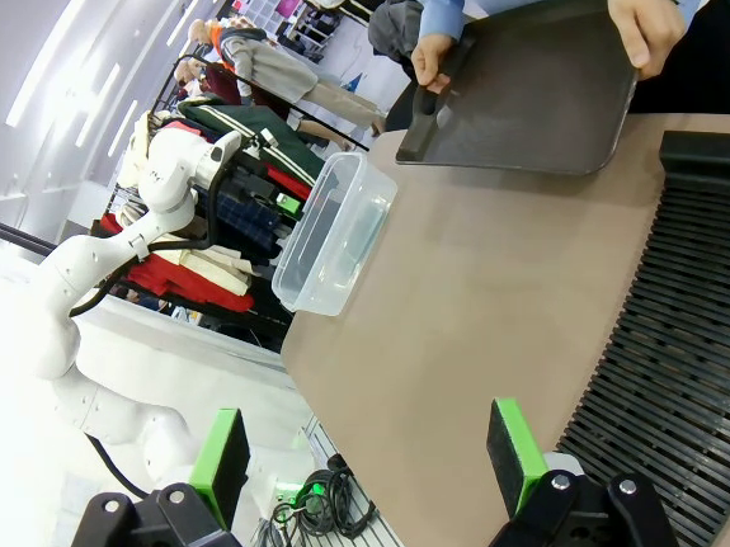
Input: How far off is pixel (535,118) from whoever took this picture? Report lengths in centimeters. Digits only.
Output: 51.8
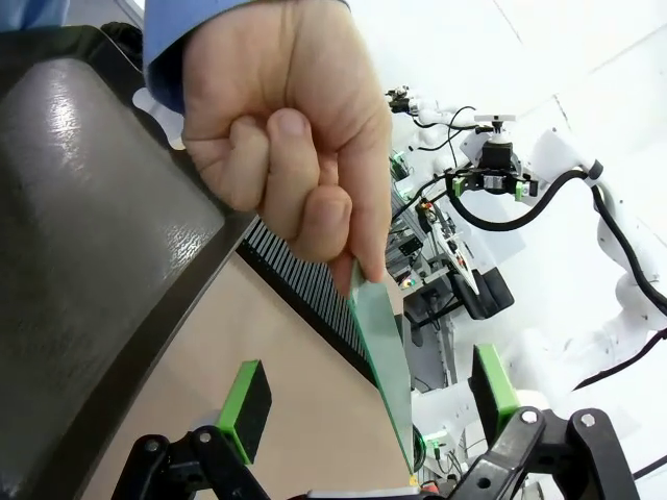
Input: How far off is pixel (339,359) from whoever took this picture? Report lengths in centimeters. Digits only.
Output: 55.3
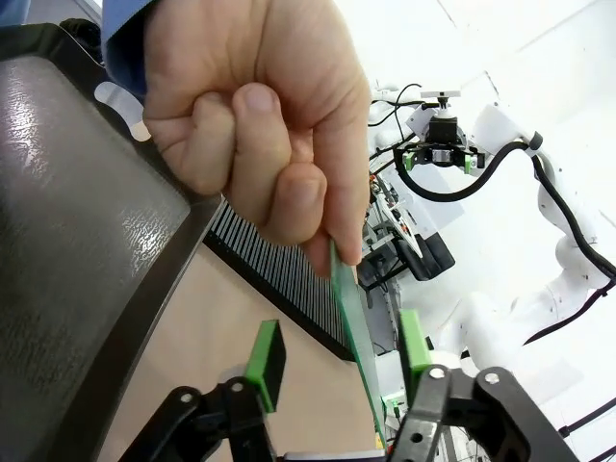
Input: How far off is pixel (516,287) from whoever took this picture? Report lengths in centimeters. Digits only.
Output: 299.2
